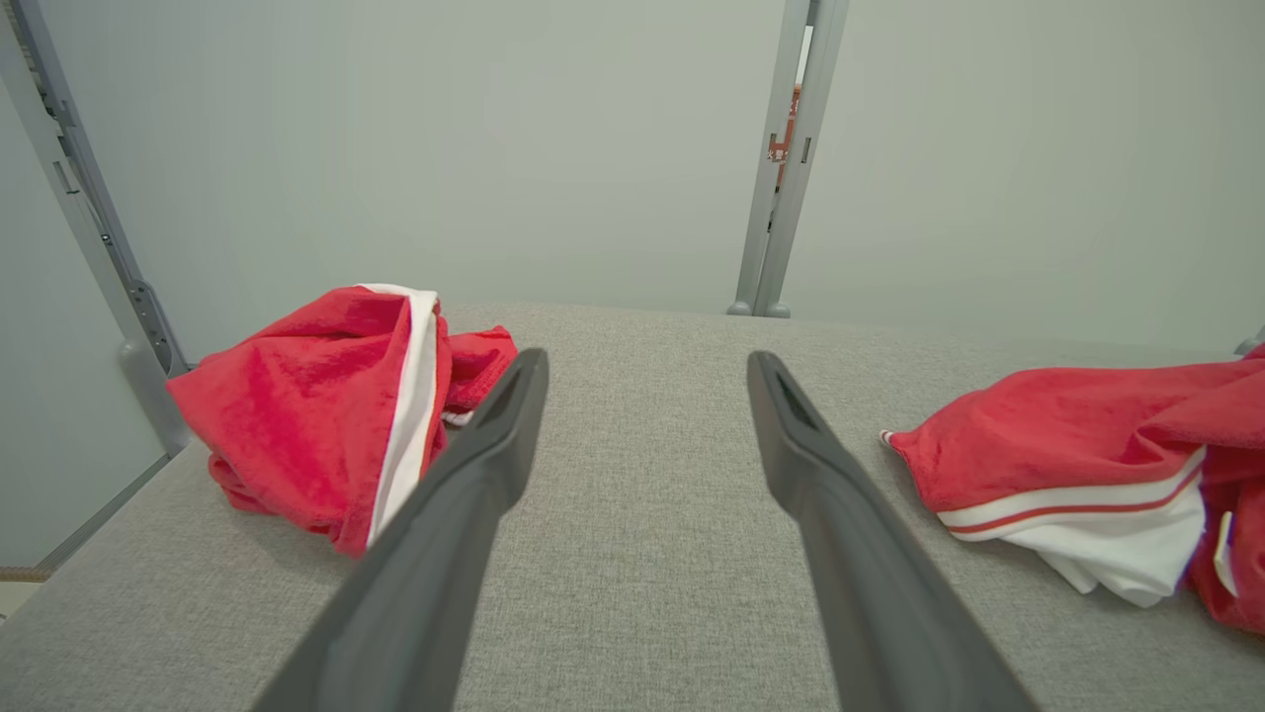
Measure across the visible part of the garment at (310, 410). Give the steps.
Physical span ~ 14.1 cm
Edge pixels: (236, 507), (405, 287)
Span in the image = sqrt((405 - 236)**2 + (507 - 287)**2) = 277 px
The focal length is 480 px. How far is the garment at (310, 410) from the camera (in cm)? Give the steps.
Depth = focal length * physical span / span in the image = 480 * 14.1 / 277 = 24.4 cm
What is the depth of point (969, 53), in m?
0.612
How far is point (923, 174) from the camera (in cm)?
68.8
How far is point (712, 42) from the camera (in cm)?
61.1
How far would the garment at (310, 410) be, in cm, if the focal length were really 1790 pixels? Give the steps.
Depth = focal length * physical span / span in the image = 1790 * 14.1 / 277 = 91.1 cm
